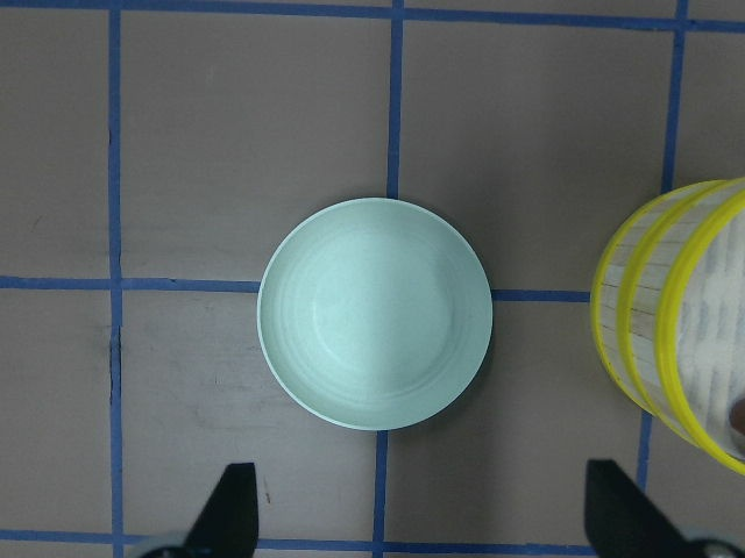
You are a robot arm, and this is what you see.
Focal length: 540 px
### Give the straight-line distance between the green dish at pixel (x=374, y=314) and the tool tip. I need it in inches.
12.8

